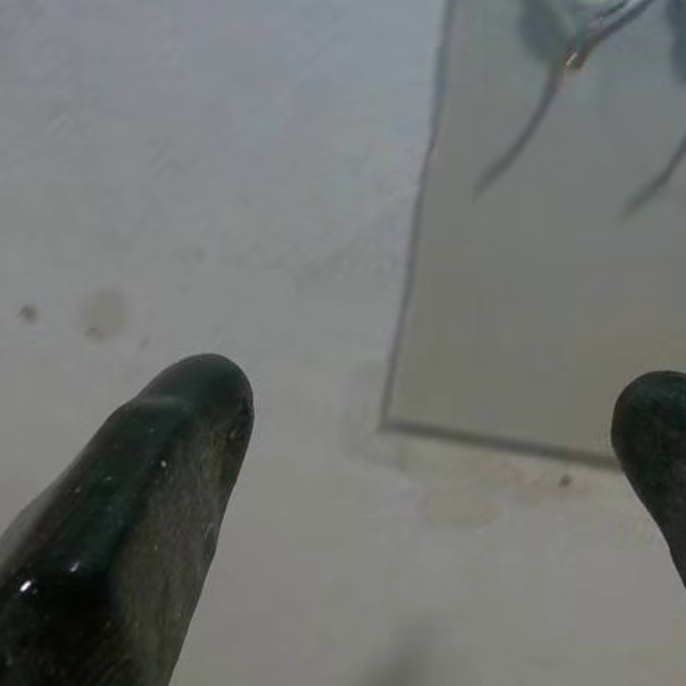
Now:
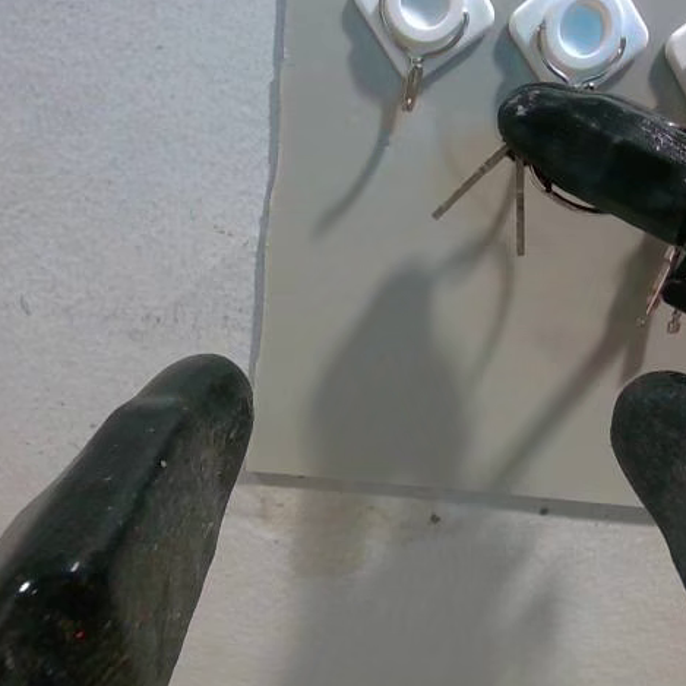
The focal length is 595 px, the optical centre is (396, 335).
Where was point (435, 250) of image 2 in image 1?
[589, 211]
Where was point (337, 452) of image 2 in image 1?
[476, 407]
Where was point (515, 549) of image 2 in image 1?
[646, 517]
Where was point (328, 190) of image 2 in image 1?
[487, 149]
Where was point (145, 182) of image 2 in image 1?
[315, 139]
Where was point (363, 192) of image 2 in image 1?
[522, 151]
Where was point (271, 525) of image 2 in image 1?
[406, 475]
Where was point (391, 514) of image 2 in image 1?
[524, 472]
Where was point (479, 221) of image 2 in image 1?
[636, 182]
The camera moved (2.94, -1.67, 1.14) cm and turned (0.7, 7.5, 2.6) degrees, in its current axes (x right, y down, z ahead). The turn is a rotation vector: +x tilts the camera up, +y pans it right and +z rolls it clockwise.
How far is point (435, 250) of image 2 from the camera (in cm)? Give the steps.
Same point in image 1: (589, 211)
Lens distortion: small
Without the rotation = (589, 211) rotated by (-0.7, -7.5, -2.6) degrees = (500, 216)
Disparity in x = 500 - 435 = 65 px
Pixels from centre = 500 - 396 = 104 px
Depth = (focal length * move right - pixels from centre * move ahead) / disparity = (595 * 2.94 - 104 * 1.14) / 65 = (1749.3 - 118.56) / 65 = 1630.74 / 65 = 25.1 cm
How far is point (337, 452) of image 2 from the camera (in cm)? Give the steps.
Same point in image 1: (476, 407)
Lens distortion: small
Without the rotation = (476, 407) rotated by (-0.7, -7.5, -2.6) degrees = (401, 412)
Disparity in x = 401 - 337 = 64 px
Pixels from centre = 401 - 396 = 5 px
Depth = (focal length * move right - pixels from centre * move ahead) / disparity = (595 * 2.94 - 5 * 1.14) / 64 = (1749.3 - 5.7) / 64 = 1743.6 / 64 = 27.2 cm
